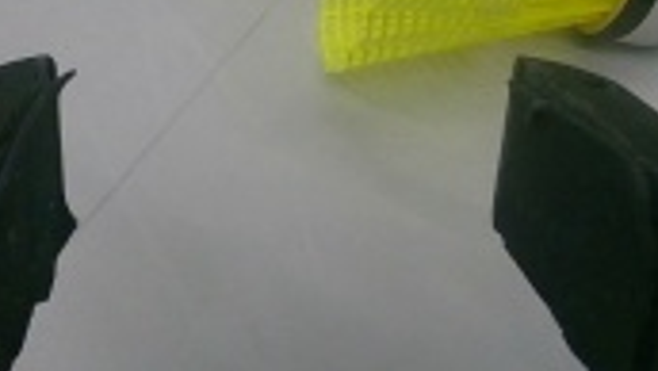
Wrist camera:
### Would you say the point at [491, 246] or the point at [636, 139] is farther from the camera?
The point at [491, 246] sits farther back.

### Give me the range from the camera to the point at [652, 338]. Roughly is fine.
The camera is 82 millimetres from the point at [652, 338].

### Find the distance between the point at [491, 147] and the camera. Roughly is fine.
I'd say 176 millimetres.

### Is the point at [170, 330] further back in the scene than the point at [602, 265]? Yes or no?
Yes

